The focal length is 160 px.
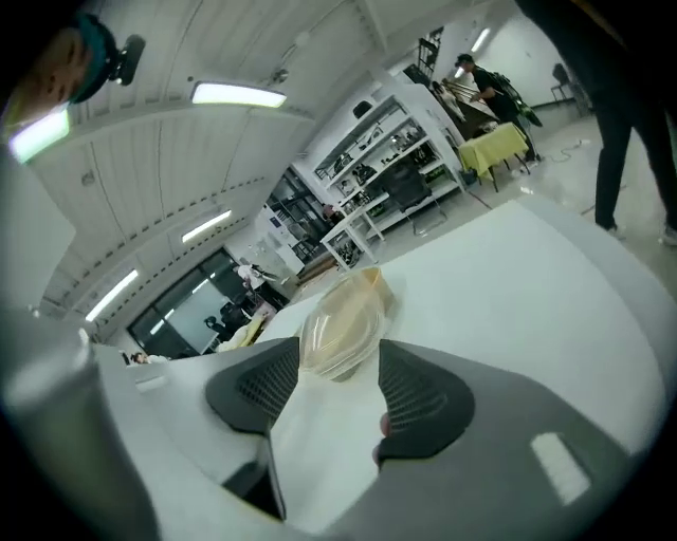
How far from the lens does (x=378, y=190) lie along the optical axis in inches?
144.38

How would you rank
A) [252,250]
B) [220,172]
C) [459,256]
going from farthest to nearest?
[252,250] > [220,172] > [459,256]

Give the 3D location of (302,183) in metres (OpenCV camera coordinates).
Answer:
(-1.249, -2.829, 5.163)

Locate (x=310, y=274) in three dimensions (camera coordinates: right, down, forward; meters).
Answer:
(-0.771, 0.272, 4.447)

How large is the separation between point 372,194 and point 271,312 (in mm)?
4041

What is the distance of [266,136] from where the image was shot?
2.354 meters

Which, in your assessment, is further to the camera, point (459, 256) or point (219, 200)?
point (219, 200)

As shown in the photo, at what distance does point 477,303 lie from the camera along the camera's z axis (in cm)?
12.8

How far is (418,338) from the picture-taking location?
153 millimetres

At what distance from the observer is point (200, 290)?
3.723 m

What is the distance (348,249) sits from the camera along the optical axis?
3.451 m

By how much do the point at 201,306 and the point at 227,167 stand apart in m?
3.711

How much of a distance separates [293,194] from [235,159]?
2793 mm

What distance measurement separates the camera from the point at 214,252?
4.165 meters

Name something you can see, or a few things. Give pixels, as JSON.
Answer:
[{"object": "container", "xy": [342, 322]}]

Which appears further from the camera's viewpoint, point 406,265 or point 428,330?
point 406,265

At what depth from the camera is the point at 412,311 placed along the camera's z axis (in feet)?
0.612

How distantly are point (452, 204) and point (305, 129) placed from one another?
126.60 inches
